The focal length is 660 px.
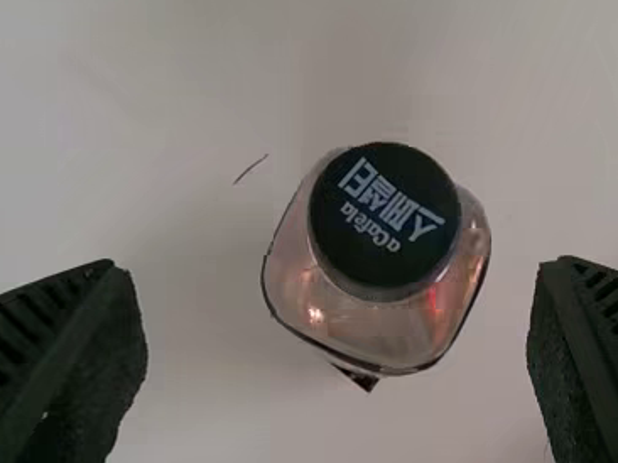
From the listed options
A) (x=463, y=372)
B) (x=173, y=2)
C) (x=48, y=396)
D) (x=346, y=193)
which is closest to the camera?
(x=48, y=396)

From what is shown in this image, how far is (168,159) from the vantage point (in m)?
0.344

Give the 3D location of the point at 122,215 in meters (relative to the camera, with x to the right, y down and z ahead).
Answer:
(-0.091, -0.008, 0.338)

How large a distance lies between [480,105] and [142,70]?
17.9 cm

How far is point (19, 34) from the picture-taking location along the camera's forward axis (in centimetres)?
36.5

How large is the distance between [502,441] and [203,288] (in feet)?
0.524

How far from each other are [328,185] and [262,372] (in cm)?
17.8

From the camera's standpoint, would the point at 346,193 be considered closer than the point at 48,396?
No

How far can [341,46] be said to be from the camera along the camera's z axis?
353 mm

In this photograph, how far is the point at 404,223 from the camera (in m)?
0.154

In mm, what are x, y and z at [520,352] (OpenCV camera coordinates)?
(103, 59, 311)

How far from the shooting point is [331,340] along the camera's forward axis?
0.187 metres

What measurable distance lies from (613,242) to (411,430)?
5.46 inches

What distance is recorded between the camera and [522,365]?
0.309 meters

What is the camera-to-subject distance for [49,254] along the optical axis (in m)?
0.336

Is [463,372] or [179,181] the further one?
[179,181]

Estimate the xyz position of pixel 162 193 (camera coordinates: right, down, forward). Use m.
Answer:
(-0.072, -0.019, 0.340)

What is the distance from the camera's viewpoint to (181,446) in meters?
0.310

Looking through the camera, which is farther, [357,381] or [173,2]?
[173,2]

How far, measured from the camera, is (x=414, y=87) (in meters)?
0.346

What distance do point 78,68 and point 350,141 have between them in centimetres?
14.8

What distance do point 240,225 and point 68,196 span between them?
87 millimetres

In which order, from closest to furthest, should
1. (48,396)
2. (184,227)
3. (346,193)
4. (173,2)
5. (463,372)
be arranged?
(48,396), (346,193), (463,372), (184,227), (173,2)
